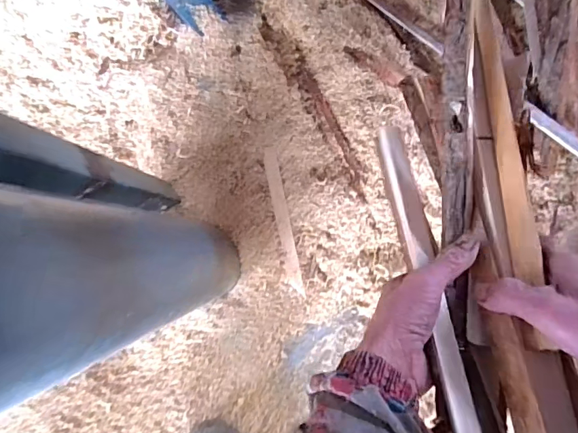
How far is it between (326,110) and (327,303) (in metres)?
0.272

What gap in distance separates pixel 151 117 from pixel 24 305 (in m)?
0.484

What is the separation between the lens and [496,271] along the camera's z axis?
1.219ft

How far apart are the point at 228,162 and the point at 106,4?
25.1 centimetres

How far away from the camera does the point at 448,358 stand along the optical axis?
0.346 metres

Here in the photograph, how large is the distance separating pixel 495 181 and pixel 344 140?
0.267 m

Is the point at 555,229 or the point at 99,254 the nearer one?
the point at 99,254

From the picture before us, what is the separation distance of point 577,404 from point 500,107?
9.76 inches

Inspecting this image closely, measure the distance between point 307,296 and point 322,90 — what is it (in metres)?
0.289

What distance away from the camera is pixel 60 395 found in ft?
2.268

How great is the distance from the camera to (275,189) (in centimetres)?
63.9

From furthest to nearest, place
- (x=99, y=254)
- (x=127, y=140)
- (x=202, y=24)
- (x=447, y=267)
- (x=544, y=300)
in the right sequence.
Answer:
1. (x=127, y=140)
2. (x=202, y=24)
3. (x=447, y=267)
4. (x=544, y=300)
5. (x=99, y=254)

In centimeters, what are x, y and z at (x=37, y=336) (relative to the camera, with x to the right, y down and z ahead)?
(-10.6, 5.1, 19.5)

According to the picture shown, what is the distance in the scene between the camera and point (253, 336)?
686 millimetres

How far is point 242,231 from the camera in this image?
0.627 m

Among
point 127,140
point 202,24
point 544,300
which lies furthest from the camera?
point 127,140

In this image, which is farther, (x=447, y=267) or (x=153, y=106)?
(x=153, y=106)

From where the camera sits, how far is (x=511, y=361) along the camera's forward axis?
0.339 m

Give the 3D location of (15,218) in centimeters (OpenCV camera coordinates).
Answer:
(-11.1, 0.1, 18.7)

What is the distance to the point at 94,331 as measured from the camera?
24.5 centimetres

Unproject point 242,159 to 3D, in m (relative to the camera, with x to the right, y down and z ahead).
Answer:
(-0.062, -0.077, 0.623)

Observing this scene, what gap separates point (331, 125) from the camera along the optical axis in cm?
63.5
